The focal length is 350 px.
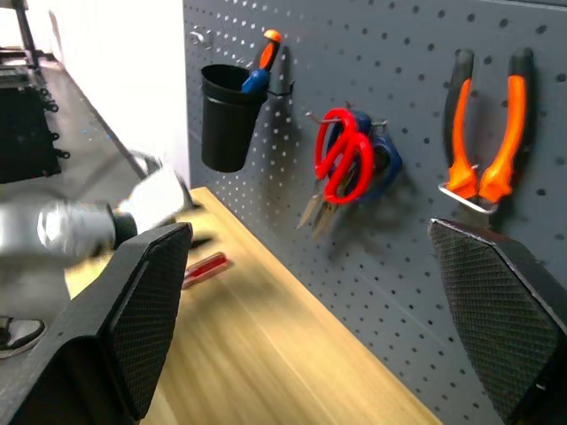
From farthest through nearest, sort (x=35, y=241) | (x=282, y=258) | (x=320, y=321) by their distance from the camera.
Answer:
1. (x=282, y=258)
2. (x=320, y=321)
3. (x=35, y=241)

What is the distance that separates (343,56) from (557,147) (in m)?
0.208

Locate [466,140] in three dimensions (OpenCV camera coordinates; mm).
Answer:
(153, -56, 277)

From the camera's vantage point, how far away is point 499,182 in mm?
249

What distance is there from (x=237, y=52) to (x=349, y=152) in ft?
0.927

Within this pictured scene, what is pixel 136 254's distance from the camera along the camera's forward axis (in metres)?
0.075

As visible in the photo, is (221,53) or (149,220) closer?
(149,220)

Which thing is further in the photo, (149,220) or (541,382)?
(149,220)

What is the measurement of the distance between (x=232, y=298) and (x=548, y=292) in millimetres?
458

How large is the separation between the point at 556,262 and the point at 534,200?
0.050m

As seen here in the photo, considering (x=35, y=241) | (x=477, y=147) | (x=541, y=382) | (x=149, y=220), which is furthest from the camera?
(x=149, y=220)

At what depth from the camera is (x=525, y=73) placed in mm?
229

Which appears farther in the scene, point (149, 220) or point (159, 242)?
point (149, 220)

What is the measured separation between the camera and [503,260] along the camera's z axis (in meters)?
0.072

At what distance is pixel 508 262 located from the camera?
0.071 metres

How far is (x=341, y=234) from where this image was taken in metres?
0.443

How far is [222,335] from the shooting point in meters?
0.445

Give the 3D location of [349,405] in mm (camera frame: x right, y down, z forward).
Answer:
(81, 218, 381)

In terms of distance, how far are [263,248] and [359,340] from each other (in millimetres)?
211

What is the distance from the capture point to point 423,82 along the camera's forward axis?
0.295 metres

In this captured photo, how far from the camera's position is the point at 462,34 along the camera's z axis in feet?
0.852

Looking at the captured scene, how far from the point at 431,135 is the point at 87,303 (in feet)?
0.994

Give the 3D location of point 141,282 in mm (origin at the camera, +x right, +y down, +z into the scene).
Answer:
(-27, 15, 70)
